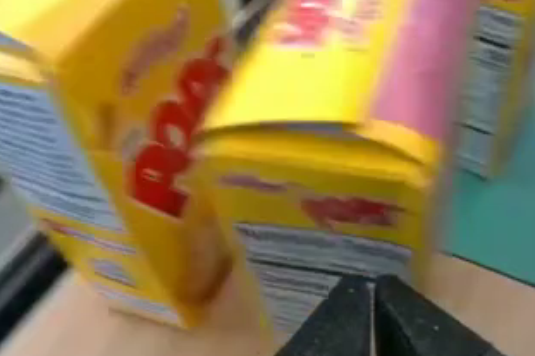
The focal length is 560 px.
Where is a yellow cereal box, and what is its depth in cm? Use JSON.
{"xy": [71, 55], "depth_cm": 11.9}
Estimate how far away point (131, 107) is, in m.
0.140
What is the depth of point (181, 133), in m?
0.162
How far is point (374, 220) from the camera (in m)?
0.112
